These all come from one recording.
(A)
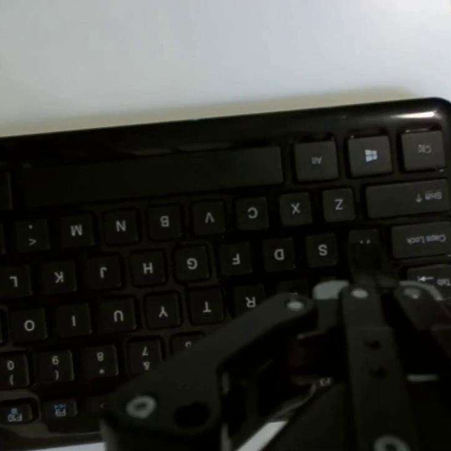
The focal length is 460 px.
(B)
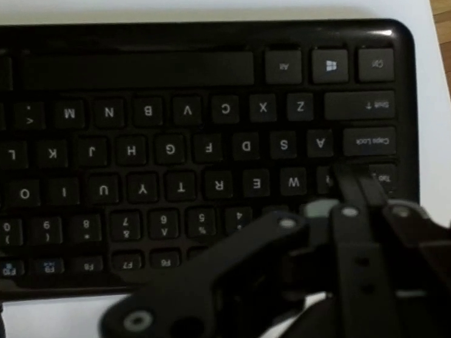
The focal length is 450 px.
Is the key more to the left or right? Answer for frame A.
Left
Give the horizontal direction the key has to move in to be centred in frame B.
Left
